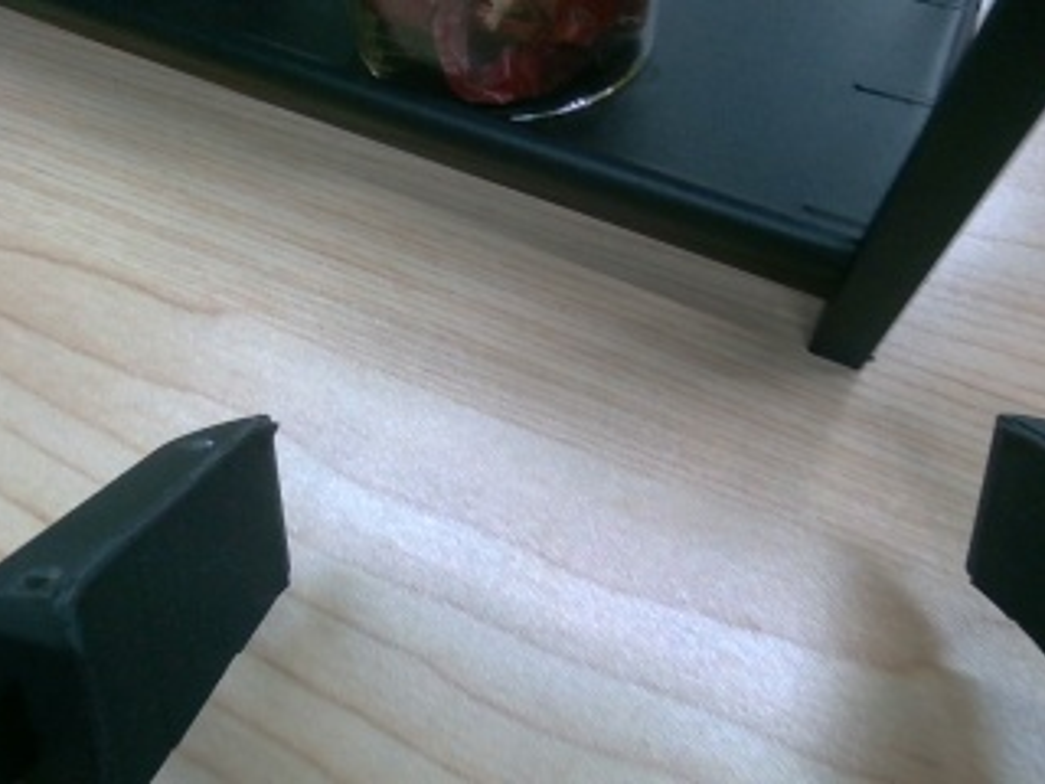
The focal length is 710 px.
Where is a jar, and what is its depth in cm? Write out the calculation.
Position in the image: (530, 57)
Endpoints: (364, 60), (641, 60)
Size in the image = 641 - 364 = 277 px
Physical size ~ 5.7 cm
Depth = focal length * physical size / size in the image = 710 * 5.7 / 277 = 14.6 cm
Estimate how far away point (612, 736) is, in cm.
9.3
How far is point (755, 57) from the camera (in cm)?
15.3
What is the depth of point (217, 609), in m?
0.070
